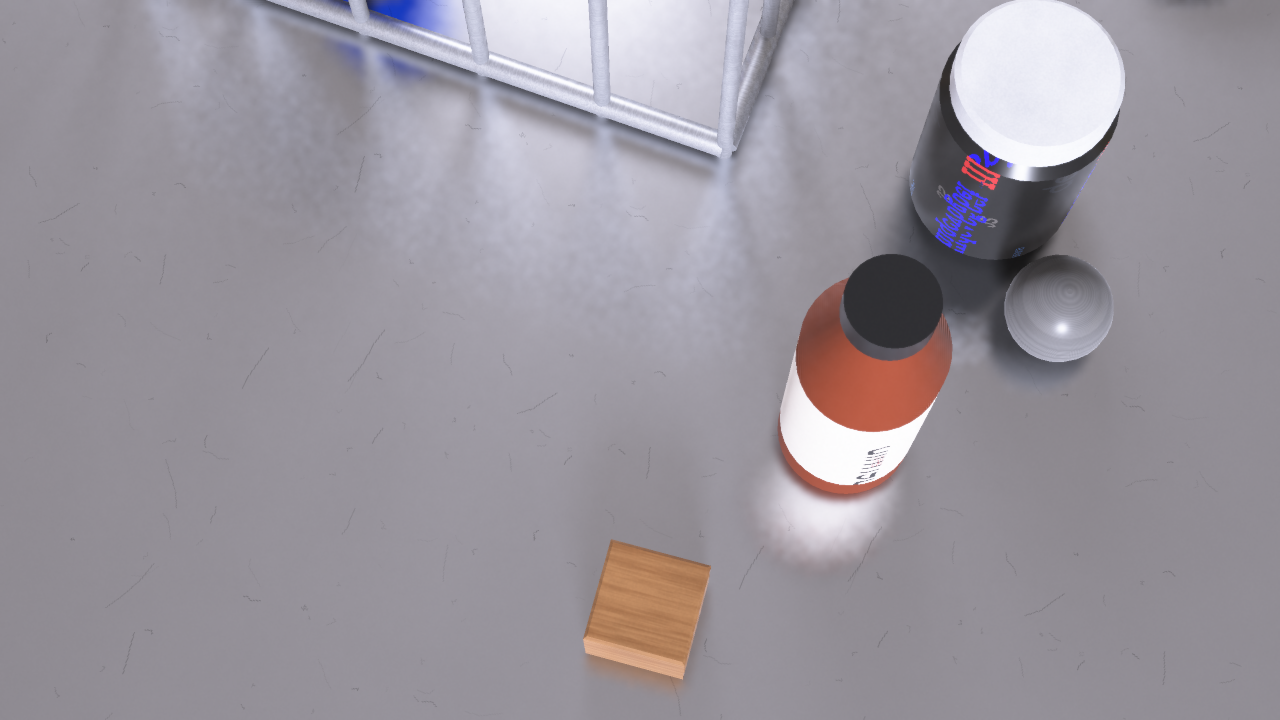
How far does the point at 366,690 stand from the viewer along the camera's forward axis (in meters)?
0.715

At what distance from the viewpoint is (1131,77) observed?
0.783 metres

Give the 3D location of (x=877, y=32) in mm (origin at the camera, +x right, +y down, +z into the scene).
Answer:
(95, -131, 789)

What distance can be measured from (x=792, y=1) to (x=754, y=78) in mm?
38

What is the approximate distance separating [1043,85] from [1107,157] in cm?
11.8

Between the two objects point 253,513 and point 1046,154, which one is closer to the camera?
point 1046,154

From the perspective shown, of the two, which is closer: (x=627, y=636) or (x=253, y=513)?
(x=627, y=636)

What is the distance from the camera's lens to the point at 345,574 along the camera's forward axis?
727mm

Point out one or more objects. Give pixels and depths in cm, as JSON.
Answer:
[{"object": "ball", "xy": [1059, 308], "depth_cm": 71.5}, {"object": "jar", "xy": [1016, 127], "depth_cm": 66.2}]

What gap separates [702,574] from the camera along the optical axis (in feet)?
2.263

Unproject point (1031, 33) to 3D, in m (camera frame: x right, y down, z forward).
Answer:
(0.133, -0.111, 0.672)

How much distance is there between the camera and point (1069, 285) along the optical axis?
0.716 meters

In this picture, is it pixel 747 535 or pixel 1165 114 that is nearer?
pixel 747 535

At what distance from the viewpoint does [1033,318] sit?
0.720m

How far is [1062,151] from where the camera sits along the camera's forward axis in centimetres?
66.1

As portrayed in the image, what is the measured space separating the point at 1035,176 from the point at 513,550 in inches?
9.11

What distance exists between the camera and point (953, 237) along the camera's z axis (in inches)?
29.38

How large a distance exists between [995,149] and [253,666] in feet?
1.054
